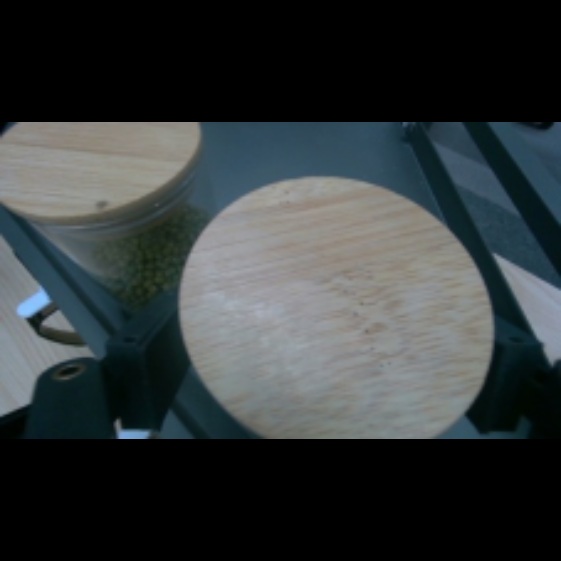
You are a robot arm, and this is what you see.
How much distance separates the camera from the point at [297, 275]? 6.0 cm.
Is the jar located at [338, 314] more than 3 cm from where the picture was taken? Yes.
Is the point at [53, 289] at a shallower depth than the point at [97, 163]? No.
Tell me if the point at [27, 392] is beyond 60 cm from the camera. No.
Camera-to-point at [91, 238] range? 9.3 cm.
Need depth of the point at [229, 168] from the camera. 20.9 cm.
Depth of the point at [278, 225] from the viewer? 6.6 cm.
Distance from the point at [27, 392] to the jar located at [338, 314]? 31.1 cm.
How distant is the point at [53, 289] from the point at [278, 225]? 13.6 cm.
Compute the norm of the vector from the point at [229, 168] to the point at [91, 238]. 13.7 cm.
